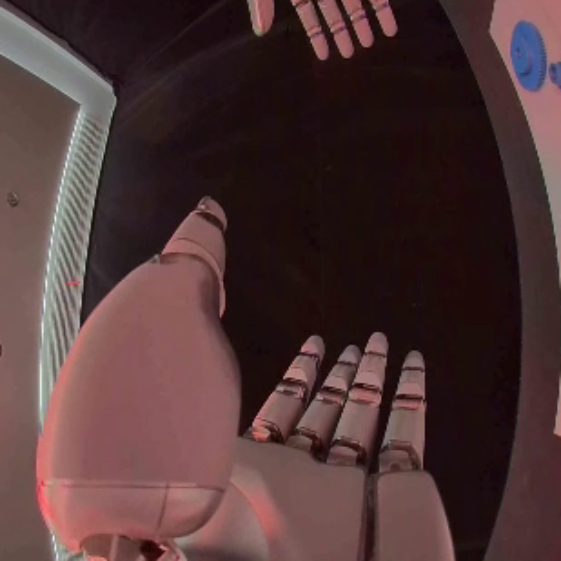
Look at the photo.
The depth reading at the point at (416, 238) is 48.1 centimeters.
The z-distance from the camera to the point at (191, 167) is 77.2 centimeters.
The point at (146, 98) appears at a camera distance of 101.3 centimeters.
